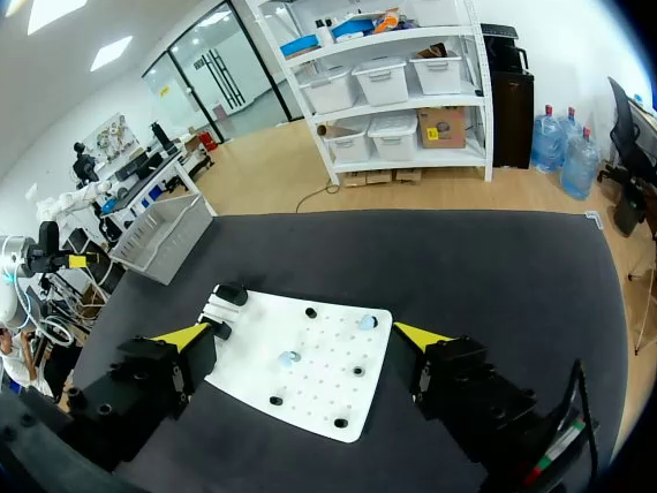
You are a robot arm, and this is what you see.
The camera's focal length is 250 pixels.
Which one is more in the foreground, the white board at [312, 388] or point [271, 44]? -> The white board at [312, 388] is the nearer one.
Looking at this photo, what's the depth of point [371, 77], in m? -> Point [371, 77] sits about 1.067 meters away.
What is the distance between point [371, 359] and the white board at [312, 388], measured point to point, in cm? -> Approximately 7.2 centimeters.
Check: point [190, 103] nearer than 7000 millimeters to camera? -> yes
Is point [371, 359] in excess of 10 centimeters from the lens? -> yes
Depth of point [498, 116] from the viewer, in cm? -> It's 113.3 centimeters away.
